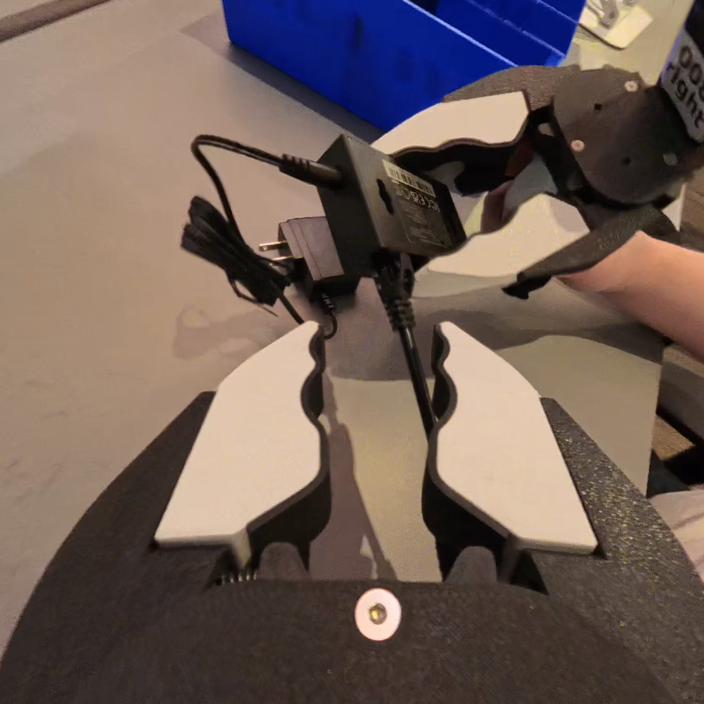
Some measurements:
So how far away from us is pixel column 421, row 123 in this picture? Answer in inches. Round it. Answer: 7 inches
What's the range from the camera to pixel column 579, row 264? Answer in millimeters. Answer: 160 millimeters
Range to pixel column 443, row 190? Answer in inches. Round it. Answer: 8 inches
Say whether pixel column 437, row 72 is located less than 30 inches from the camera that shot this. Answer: yes
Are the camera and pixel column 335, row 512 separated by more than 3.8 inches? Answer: yes
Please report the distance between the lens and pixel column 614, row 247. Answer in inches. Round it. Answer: 6 inches
